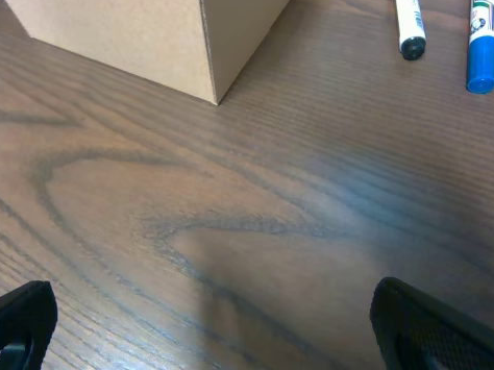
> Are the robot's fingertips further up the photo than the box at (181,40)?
No
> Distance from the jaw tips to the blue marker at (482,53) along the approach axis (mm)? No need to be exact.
163 millimetres
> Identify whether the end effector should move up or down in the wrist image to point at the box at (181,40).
Up
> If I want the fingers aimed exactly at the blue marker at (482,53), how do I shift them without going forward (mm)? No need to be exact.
Right by 177 millimetres, up by 56 millimetres
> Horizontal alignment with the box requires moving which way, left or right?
Left
